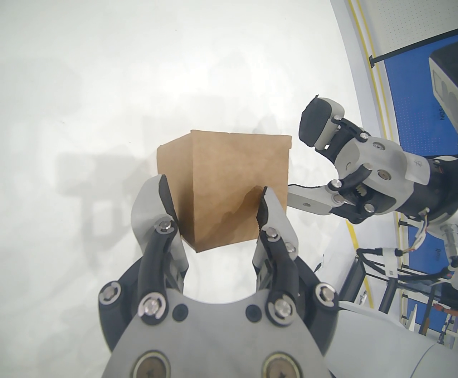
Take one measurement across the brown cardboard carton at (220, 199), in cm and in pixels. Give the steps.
True size ≈ 7.9 cm
Endpoints: (218, 246), (225, 132)
Apparent size = √((225 - 218)² + (246 - 132)²) = 114 px
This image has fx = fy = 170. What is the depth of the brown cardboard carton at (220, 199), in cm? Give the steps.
Distance = focal length · true size / apparent size = 170 · 7.9 / 114 = 11.8 cm
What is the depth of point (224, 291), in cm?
23.3
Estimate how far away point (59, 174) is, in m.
0.13
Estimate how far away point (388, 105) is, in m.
2.19
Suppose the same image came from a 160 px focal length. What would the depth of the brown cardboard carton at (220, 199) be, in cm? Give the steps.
Distance = focal length · true size / apparent size = 160 · 7.9 / 114 = 11.1 cm
